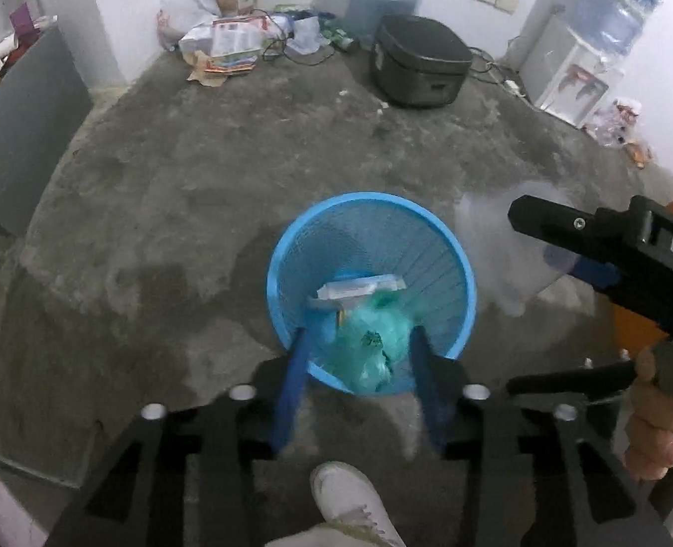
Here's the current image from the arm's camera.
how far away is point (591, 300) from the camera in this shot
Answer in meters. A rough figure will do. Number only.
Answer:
0.61
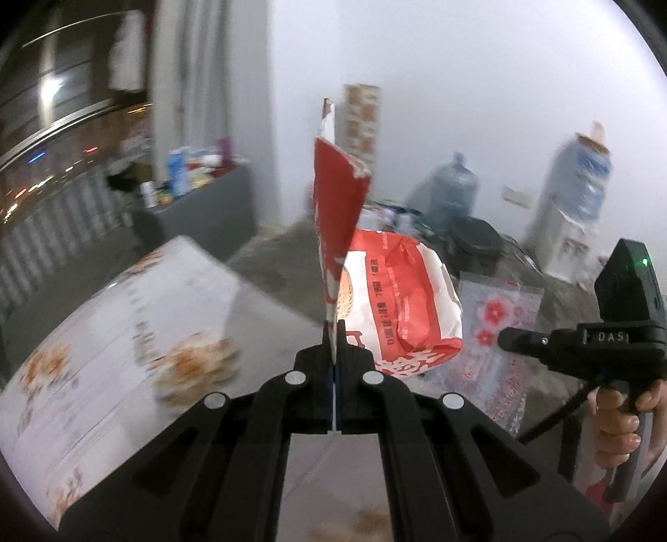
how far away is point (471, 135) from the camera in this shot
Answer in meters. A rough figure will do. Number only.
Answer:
1.14
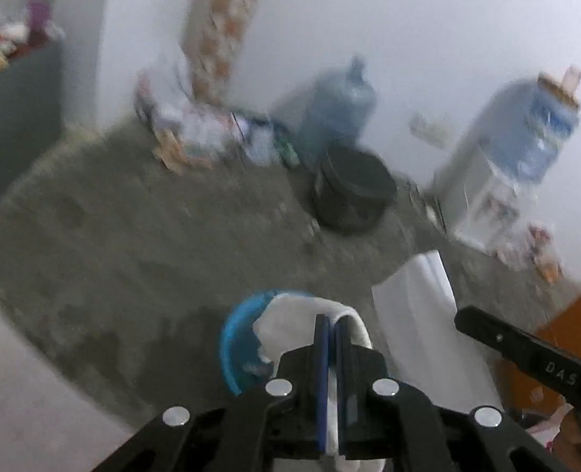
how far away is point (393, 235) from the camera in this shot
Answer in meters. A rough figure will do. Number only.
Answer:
1.18
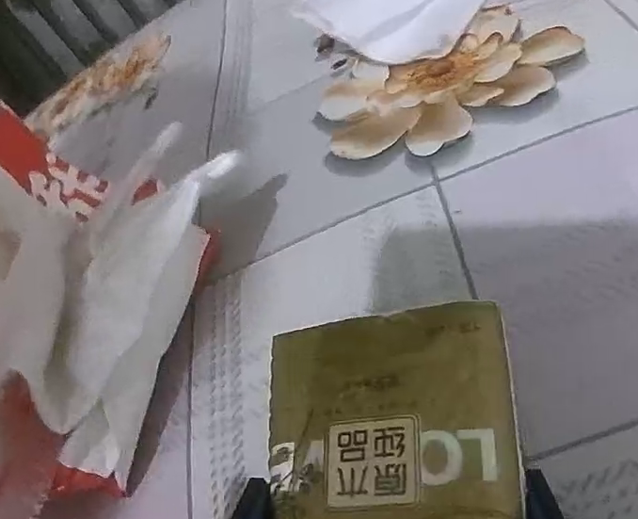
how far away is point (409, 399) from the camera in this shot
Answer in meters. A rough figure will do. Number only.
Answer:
0.11
